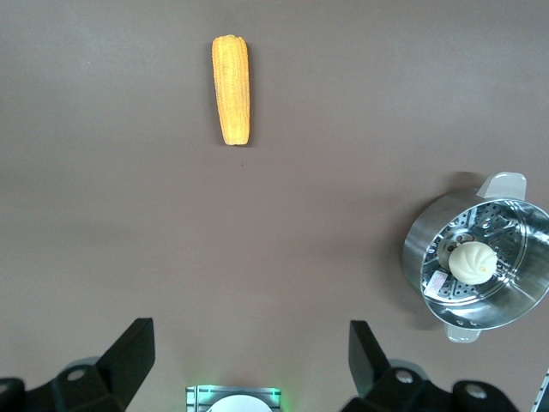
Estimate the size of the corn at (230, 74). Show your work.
Real size ≈ 15.2 cm
Edges: (228, 35), (235, 144)
Size in pixels = √((235 − 228)² + (144 − 35)²) = 109 px
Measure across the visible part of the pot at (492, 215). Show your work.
Real size ≈ 25.2 cm
Edges: (445, 196), (521, 315)
Size in pixels = √((521 − 445)² + (315 − 196)²) = 141 px
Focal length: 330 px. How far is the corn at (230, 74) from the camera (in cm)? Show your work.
Distance from the camera = focal length × real size ÷ size in pixels = 330 × 15.2 ÷ 109 = 46.0 cm
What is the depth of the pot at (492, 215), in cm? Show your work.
Distance from the camera = focal length × real size ÷ size in pixels = 330 × 25.2 ÷ 141 = 59.0 cm
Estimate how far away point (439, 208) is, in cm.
56.4
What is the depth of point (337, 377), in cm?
69.8
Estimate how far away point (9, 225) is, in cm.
56.8
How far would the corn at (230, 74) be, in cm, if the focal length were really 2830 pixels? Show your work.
Distance from the camera = focal length × real size ÷ size in pixels = 2830 × 15.2 ÷ 109 = 394.6 cm
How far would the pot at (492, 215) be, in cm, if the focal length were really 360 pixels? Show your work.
Distance from the camera = focal length × real size ÷ size in pixels = 360 × 25.2 ÷ 141 = 64.3 cm
